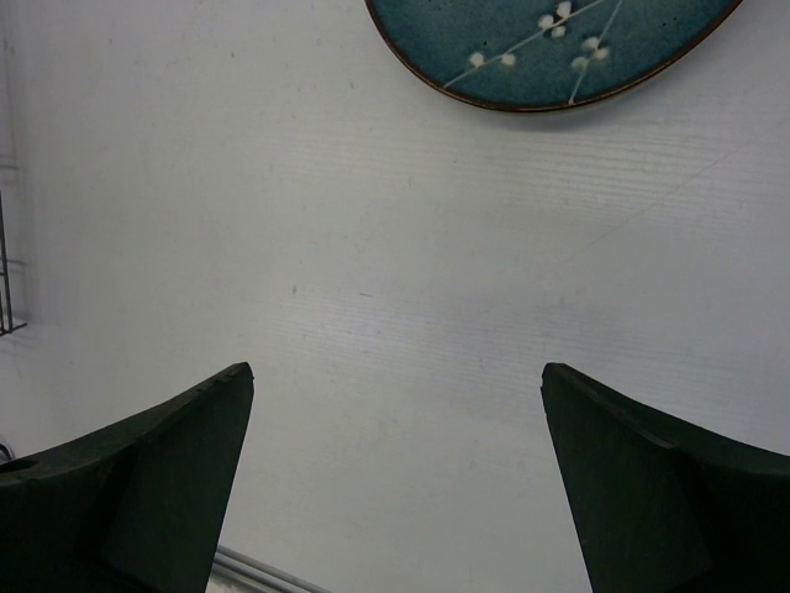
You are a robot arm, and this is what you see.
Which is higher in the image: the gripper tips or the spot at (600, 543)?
the gripper tips

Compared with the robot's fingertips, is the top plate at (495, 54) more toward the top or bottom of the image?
top

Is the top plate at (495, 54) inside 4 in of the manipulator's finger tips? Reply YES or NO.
NO

